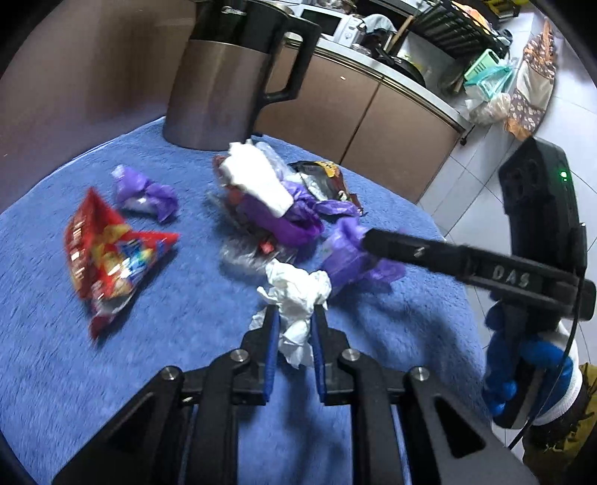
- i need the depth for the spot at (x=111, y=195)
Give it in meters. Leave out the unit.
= 0.174
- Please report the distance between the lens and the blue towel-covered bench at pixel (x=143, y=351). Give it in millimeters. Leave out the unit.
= 104
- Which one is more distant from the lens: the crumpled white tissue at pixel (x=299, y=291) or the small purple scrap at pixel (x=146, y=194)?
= small purple scrap
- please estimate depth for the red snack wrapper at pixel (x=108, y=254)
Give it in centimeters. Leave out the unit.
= 10.5
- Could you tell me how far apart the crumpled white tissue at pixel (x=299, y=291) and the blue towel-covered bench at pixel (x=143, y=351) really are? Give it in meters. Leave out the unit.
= 0.101
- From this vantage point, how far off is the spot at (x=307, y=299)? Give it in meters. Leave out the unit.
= 0.115
